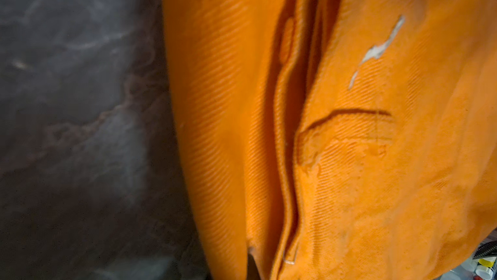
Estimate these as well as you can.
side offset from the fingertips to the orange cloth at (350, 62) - 4.4 cm right
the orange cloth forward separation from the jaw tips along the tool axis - 2.2 cm
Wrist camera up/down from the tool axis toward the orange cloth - Up
